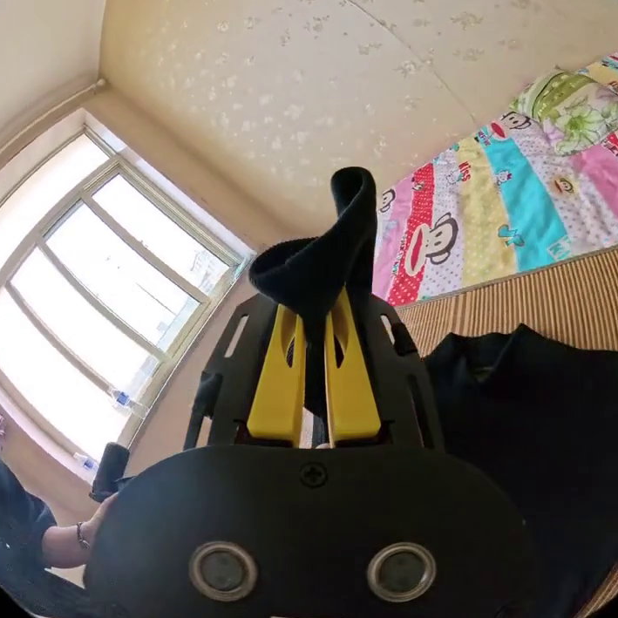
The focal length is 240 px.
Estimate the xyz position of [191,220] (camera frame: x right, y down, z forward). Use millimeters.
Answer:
(-1021, -737, 1864)

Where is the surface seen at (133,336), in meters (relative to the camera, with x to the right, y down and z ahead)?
(-1.263, 0.226, 1.499)

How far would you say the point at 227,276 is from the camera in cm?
200.2

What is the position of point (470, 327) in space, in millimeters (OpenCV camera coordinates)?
(329, 44, 435)

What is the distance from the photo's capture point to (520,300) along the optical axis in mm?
359

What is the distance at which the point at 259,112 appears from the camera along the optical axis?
1.21 metres

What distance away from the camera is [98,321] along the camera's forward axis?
55.34 inches

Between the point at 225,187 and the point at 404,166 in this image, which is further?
the point at 225,187

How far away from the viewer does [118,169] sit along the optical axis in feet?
5.27

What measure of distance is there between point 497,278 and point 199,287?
6.568 feet

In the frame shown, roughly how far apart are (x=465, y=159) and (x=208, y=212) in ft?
5.77

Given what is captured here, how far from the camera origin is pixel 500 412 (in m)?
0.29

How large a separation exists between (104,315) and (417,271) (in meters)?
1.97

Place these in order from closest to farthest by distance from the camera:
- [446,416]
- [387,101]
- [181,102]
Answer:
[446,416], [387,101], [181,102]

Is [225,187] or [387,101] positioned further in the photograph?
[225,187]

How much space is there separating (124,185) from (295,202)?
1.63 m

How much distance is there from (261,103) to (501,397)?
1748 mm

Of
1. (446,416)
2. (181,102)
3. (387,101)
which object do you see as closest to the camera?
(446,416)

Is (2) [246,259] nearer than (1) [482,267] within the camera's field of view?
No

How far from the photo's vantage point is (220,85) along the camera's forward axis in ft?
3.63

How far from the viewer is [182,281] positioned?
70.10 inches

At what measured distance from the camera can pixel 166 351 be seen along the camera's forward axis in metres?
1.66

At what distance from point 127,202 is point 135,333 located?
1.16 metres
